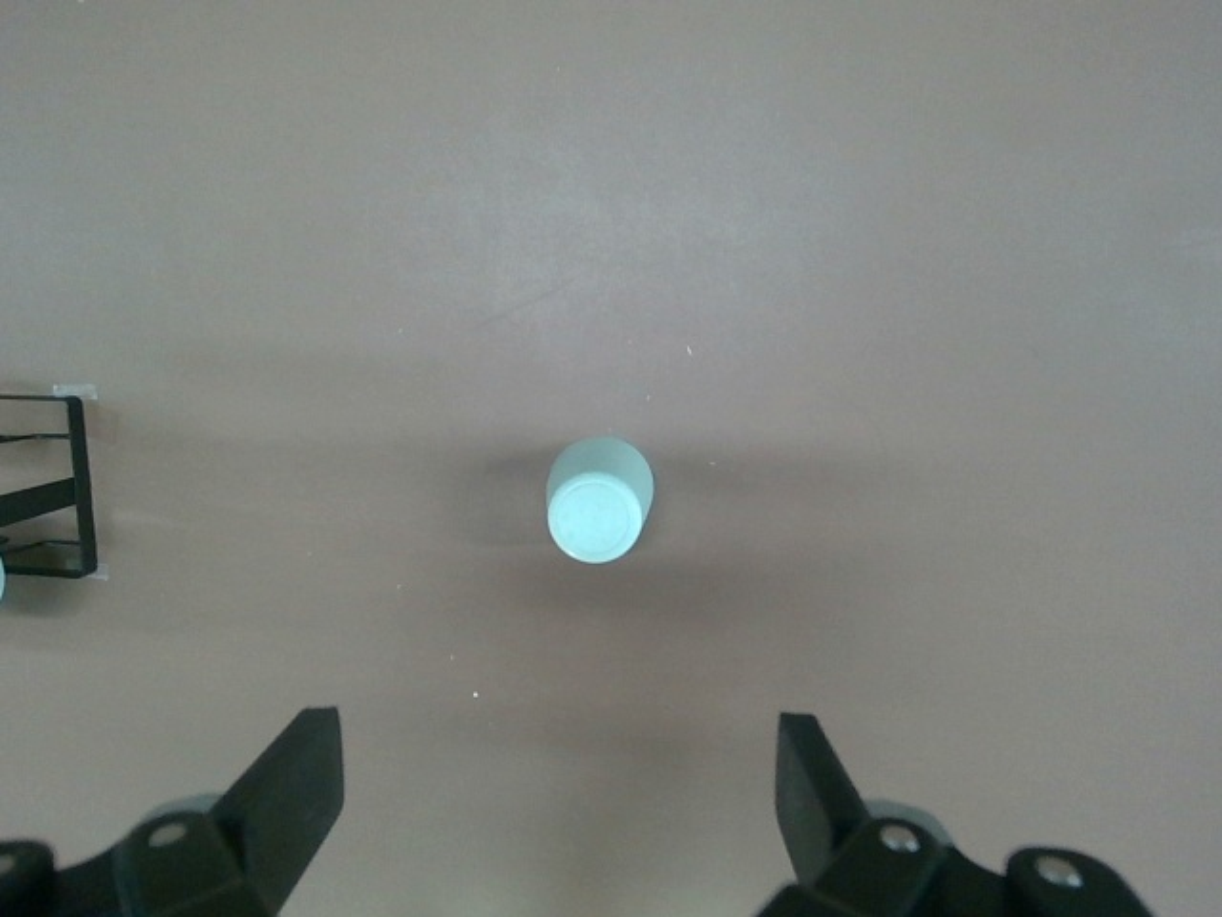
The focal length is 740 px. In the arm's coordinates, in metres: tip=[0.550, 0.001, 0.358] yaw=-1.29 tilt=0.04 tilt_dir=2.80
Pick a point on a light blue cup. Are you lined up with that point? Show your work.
Light blue cup: pixel (600, 482)
Spot straight below the gripper: (604, 491)
Offset right in the picture: about -0.001 m
Offset up in the picture: about 0.006 m
Picture right, in the arm's axes = (cos(yaw), sin(yaw)) = (cos(-1.29), sin(-1.29)) = (0.277, -0.961)
Picture up, in the arm's axes = (-sin(yaw), cos(yaw)) = (0.961, 0.277)
Move = offset right * picture right + offset up * picture up = -0.001 * (0.277, -0.961) + 0.006 * (0.961, 0.277) = (0.005, 0.003) m
Goal = tip + move = (0.550, 0.001) + (0.005, 0.003) = (0.555, 0.004) m
Distance to move = sqrt(0.005^2 + 0.003^2) = 0.006 m
Lined up (within 0.02 m)? 0.006 < 0.02, so yes
